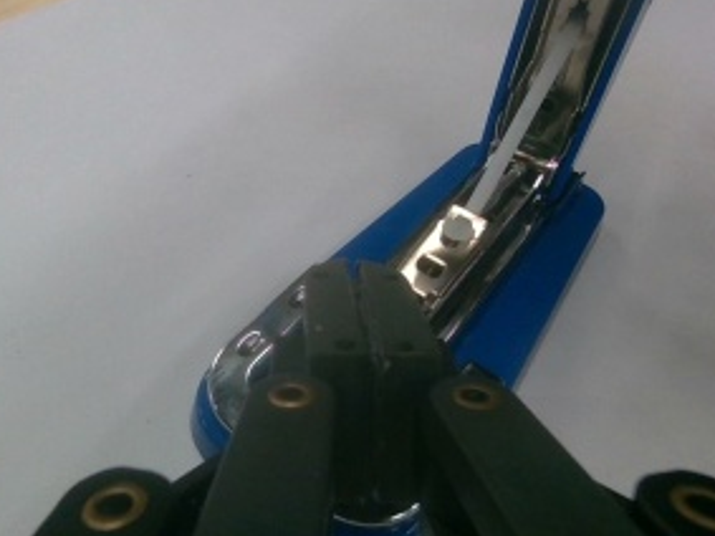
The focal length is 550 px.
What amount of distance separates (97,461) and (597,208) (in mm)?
154

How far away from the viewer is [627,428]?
5.41 inches

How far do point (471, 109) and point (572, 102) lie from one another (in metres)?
0.083

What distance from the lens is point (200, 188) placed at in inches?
6.95

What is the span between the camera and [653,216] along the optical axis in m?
0.191

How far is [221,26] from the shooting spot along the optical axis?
250 mm

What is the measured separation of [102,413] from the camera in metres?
0.123

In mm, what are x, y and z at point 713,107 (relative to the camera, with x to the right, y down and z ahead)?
(144, -65, 240)

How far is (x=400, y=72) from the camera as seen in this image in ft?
0.778

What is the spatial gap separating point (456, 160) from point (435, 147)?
30mm

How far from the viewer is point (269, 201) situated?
17.6 cm

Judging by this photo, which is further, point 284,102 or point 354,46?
point 354,46

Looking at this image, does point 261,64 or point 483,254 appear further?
point 261,64

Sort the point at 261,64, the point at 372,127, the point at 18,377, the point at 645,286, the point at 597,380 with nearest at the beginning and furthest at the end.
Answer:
1. the point at 18,377
2. the point at 597,380
3. the point at 645,286
4. the point at 372,127
5. the point at 261,64

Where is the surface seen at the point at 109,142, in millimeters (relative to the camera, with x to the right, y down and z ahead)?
(-88, -45, 187)

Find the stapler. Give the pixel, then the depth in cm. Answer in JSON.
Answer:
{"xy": [509, 289], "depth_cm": 14.6}

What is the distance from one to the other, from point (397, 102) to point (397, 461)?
172 millimetres

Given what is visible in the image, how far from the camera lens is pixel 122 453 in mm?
117
